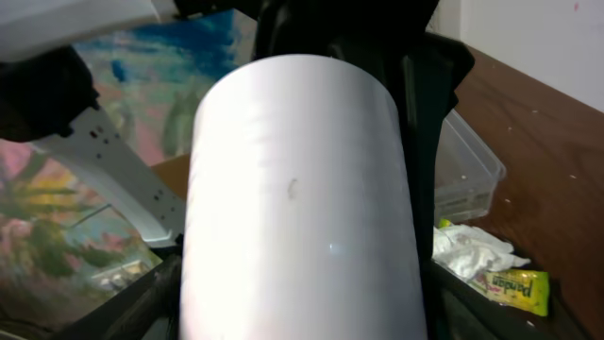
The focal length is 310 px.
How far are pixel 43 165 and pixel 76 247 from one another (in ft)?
1.337

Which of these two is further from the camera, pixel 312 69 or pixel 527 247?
pixel 527 247

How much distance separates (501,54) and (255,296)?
94.2cm

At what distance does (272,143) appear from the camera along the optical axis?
77mm

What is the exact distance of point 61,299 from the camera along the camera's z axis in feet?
4.454

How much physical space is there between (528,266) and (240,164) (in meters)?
0.486

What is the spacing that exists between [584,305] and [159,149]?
1.050 metres

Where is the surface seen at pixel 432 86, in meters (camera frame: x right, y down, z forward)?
(0.052, -0.032, 0.118)

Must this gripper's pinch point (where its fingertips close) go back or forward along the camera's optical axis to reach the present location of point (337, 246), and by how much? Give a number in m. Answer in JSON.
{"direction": "back", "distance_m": 0.026}

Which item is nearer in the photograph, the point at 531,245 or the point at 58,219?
the point at 531,245

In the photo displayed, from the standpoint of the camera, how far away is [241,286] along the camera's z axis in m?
0.066

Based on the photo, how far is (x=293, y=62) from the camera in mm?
86

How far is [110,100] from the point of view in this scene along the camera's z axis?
0.883 metres

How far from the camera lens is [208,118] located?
0.296ft

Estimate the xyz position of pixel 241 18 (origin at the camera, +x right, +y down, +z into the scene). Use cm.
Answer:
(-15.3, -39.5, 80.4)

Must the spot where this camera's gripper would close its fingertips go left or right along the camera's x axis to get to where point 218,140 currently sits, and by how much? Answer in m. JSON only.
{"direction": "left", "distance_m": 0.022}

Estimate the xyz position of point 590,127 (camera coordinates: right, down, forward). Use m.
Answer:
(0.526, -0.073, 0.548)

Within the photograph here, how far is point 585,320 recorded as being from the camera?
35.3 centimetres

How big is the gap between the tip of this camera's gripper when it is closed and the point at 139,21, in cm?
20.7

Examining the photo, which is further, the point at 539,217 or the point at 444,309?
the point at 539,217

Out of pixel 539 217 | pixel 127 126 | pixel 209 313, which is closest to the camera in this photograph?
pixel 209 313

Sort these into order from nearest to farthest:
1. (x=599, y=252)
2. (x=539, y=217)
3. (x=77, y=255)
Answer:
(x=599, y=252) → (x=539, y=217) → (x=77, y=255)

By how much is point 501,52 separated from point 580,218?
51.2 centimetres

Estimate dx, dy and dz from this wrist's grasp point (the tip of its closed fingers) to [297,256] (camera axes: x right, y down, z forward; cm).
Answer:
(0.0, -1.6, -2.8)

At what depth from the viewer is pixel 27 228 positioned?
1117 mm

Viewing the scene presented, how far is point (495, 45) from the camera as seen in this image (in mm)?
787

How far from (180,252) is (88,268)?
1.175 metres
